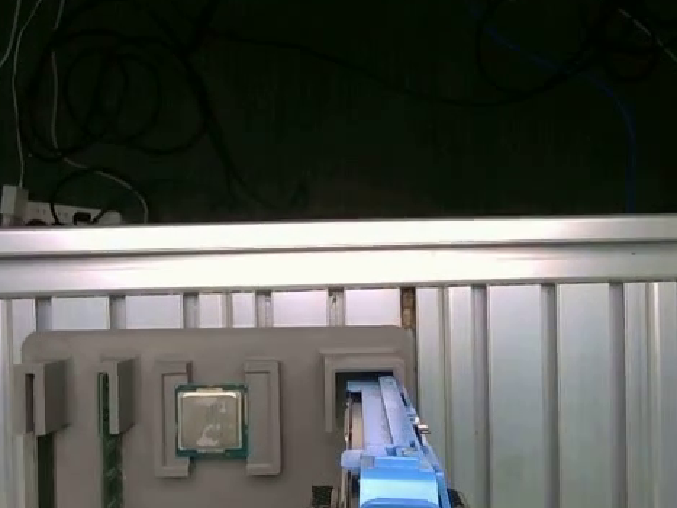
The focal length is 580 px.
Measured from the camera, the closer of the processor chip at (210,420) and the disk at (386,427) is the disk.
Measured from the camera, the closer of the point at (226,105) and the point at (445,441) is the point at (445,441).
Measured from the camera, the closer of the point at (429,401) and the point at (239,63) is the point at (429,401).
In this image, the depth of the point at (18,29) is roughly 117.8 centimeters.
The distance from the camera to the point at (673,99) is 117.9 centimeters.
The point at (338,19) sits 117.2 centimeters from the camera.
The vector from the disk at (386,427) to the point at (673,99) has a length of 126.6 centimeters.
